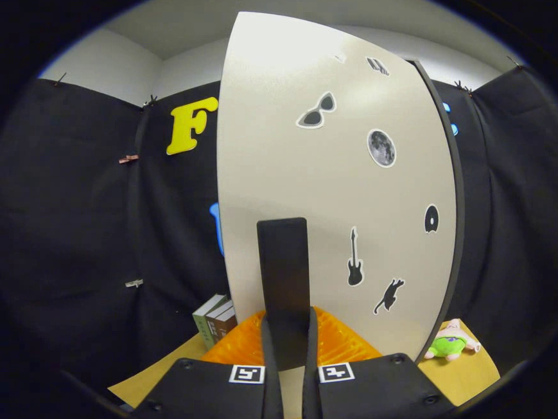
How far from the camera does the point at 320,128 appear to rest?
0.443 feet

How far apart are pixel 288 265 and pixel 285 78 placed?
0.155 meters

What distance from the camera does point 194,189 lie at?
721 millimetres

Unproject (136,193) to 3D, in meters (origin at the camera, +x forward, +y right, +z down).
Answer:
(0.717, -0.583, -0.082)

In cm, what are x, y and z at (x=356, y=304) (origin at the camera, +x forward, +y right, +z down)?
(13.1, 5.6, 7.9)

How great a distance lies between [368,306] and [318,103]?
0.178 meters

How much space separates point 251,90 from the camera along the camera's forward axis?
131mm

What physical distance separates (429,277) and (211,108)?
85.0 centimetres

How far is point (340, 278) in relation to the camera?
0.428 ft

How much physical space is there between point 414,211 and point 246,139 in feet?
0.435

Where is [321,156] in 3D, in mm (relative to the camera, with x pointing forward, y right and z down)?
(134, 28, -41)

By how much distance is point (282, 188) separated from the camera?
131 millimetres

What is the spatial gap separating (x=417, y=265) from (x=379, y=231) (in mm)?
50

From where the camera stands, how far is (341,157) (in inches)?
5.28

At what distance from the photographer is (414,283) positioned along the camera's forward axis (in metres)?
0.133

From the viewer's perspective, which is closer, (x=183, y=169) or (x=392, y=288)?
(x=392, y=288)

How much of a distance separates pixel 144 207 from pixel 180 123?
1.352 ft

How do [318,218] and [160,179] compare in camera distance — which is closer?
[318,218]

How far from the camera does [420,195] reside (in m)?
0.133

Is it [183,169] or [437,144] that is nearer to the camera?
[437,144]

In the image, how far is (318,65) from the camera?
137 millimetres
